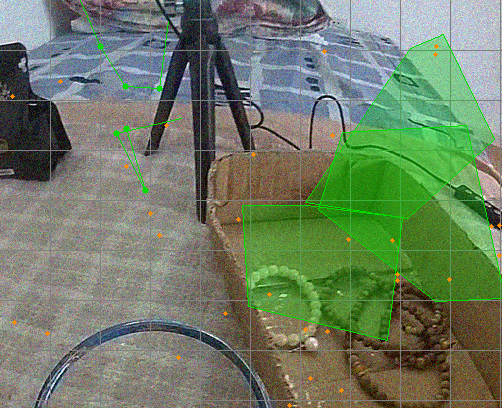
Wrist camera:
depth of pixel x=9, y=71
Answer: Roughly 35.6 centimetres from the viewpoint.
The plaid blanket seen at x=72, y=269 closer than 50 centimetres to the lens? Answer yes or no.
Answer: yes
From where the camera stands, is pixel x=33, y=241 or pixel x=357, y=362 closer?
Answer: It's pixel x=357, y=362.
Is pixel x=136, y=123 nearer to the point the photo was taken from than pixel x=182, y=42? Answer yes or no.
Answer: no
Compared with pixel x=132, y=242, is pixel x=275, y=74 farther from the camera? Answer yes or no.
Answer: yes
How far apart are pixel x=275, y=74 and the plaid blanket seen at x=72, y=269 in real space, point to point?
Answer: Around 63.7 centimetres.
